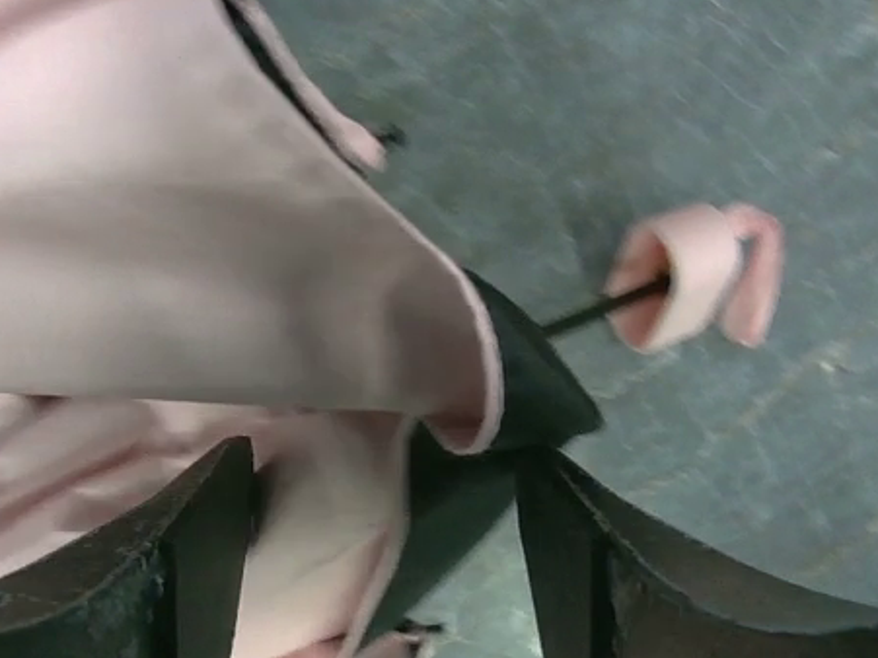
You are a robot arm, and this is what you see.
[request] Tell the distance of the fingers tips to the pink fabric at pixel (692, 242).
[A] 14 cm [B] 8 cm
[reply] A
